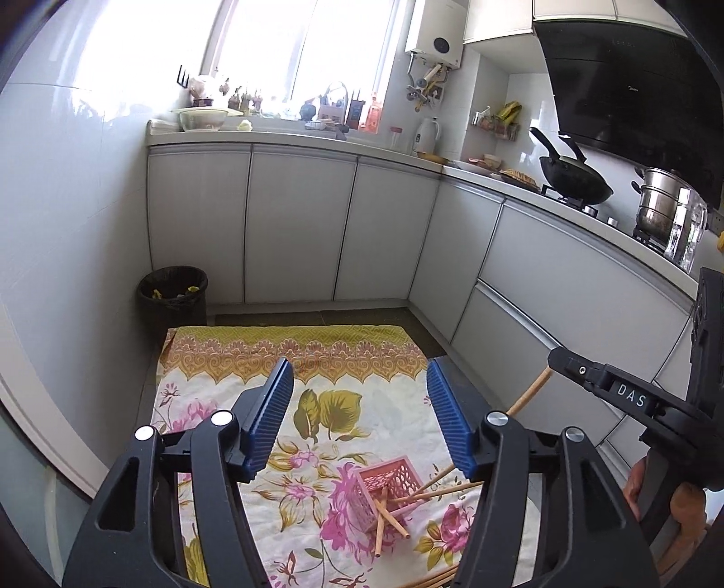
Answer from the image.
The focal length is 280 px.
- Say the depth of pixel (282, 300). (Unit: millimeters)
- It's about 1185 mm away.
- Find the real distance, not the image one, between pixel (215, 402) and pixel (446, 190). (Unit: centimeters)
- ~114.6 cm
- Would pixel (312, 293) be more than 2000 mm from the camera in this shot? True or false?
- false
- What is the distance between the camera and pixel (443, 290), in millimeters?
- Approximately 1182 mm.
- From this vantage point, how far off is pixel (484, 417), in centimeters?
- 7.8 cm, roughly.
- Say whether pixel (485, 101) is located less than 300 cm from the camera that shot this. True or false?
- true
